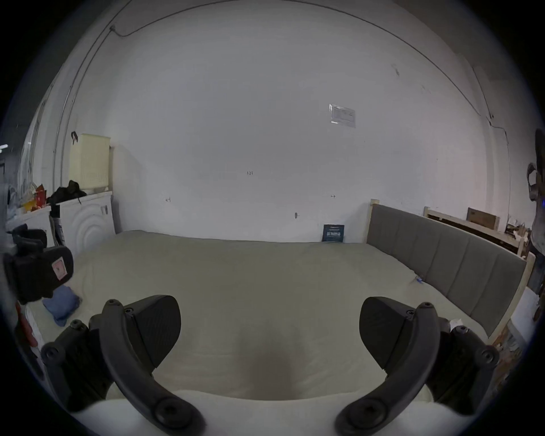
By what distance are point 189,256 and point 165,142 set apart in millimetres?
885

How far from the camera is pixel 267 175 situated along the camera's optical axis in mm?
1083

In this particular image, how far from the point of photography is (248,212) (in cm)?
113.2

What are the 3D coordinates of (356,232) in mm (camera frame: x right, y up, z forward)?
(695, -111, 1212)

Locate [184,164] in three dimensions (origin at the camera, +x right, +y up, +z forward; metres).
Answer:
(-0.641, 0.395, 1.025)

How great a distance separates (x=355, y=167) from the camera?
1097mm

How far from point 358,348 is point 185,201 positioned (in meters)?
1.273

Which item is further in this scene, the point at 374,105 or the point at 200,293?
the point at 374,105

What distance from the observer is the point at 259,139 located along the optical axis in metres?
1.021

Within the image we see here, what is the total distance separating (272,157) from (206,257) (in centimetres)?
76.2

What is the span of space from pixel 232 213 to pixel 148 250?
24.54 inches

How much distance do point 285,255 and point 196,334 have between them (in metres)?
0.647

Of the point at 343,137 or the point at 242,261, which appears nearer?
the point at 242,261

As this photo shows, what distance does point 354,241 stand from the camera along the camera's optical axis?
1230mm

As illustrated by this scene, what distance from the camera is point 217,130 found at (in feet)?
3.230

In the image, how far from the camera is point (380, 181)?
3.710ft

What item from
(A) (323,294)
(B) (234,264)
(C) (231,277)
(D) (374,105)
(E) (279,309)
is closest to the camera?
(E) (279,309)

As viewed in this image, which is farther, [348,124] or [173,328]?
[348,124]

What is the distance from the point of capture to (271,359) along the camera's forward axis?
294mm

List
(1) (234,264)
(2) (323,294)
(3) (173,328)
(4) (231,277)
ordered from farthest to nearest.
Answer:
(1) (234,264)
(4) (231,277)
(2) (323,294)
(3) (173,328)

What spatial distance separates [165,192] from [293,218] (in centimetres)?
100.8

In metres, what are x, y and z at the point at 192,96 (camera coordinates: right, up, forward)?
(-0.612, 0.926, 0.898)

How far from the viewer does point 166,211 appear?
1.094 metres
